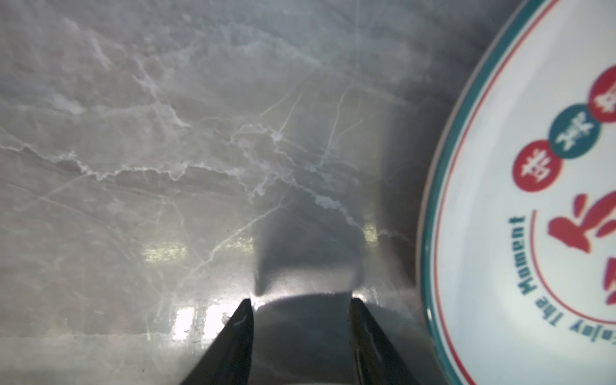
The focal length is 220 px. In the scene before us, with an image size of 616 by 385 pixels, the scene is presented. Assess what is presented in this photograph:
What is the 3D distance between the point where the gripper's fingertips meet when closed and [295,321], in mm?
15

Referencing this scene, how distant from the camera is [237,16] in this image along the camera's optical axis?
82 millimetres

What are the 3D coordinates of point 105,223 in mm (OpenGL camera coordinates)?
(-90, -16, -100)

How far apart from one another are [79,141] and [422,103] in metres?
0.14

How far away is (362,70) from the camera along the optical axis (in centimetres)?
8.3

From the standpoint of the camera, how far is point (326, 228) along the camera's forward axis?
96 millimetres

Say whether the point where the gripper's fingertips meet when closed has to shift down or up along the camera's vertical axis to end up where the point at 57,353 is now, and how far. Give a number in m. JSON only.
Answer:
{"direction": "down", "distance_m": 0.033}

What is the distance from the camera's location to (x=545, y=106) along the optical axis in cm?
7.6

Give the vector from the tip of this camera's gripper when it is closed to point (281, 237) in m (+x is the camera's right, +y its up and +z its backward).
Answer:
(-0.008, 0.029, -0.003)

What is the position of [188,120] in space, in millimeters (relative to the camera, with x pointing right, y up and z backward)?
(-47, 26, -90)

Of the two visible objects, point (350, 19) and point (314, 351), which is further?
point (314, 351)

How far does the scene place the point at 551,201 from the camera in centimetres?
8.4

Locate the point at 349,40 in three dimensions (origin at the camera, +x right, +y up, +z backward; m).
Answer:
(0.018, 0.052, -0.082)

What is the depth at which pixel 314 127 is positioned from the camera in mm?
88

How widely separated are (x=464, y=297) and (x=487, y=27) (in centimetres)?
9.7

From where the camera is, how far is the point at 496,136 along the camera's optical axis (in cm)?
7.7

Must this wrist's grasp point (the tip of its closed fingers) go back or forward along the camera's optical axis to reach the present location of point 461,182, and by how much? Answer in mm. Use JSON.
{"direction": "back", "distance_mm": 17}

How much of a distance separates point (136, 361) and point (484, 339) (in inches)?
6.66

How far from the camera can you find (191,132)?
0.298 feet

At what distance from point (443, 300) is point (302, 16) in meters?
0.11

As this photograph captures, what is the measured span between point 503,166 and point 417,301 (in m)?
0.06

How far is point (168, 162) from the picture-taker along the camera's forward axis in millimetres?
93

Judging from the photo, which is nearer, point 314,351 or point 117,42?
point 117,42

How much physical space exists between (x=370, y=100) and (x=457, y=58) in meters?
0.03

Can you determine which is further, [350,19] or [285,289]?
[285,289]
